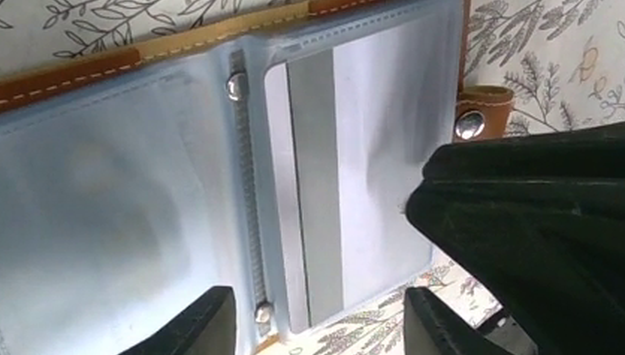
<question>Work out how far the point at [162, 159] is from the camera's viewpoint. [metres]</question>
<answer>Roughly 0.139 metres.</answer>
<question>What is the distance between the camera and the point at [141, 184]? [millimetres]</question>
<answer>Roughly 139 millimetres.</answer>
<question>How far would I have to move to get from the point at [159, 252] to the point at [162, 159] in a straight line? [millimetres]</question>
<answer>Roughly 23 millimetres.</answer>
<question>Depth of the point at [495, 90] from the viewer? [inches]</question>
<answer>Roughly 8.2 inches.</answer>
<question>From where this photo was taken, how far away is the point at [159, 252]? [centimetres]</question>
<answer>Roughly 14.9 centimetres.</answer>
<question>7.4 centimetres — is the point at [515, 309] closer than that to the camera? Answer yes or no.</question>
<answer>No.</answer>
